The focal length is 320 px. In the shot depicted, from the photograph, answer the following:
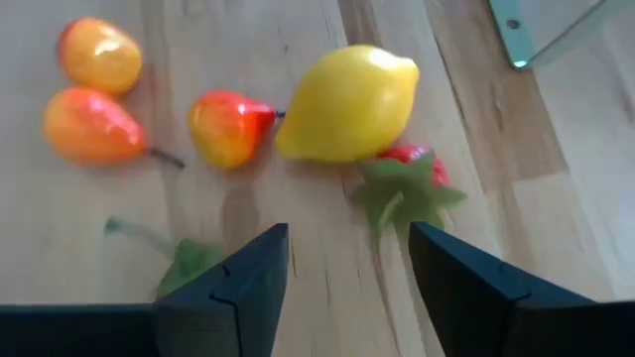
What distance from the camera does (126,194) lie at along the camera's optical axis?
0.141 meters

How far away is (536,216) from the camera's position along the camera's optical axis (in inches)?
5.67

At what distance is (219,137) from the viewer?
123 mm

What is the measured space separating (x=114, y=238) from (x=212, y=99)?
0.245 ft

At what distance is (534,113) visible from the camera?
154 mm

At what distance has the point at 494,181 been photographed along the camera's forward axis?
0.147m

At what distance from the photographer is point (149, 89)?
151 mm

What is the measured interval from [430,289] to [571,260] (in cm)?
9.5

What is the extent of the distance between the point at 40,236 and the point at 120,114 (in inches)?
2.54

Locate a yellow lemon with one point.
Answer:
(347,103)

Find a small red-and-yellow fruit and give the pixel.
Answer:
(229,130)

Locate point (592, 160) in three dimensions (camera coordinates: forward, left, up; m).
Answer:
(0.150, -0.127, 0.008)

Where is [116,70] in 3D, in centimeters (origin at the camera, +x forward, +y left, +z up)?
(13.4, 8.8, 4.5)

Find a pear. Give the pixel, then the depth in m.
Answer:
(94, 130), 0.123 m

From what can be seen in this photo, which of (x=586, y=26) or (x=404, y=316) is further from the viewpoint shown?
(x=586, y=26)

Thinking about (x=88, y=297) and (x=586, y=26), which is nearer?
(x=88, y=297)

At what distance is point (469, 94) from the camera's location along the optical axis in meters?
0.156

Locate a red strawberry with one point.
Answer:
(409, 172)

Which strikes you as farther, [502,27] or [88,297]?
[502,27]

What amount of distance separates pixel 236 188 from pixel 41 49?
0.395ft

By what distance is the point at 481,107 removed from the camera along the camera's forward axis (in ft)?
0.506
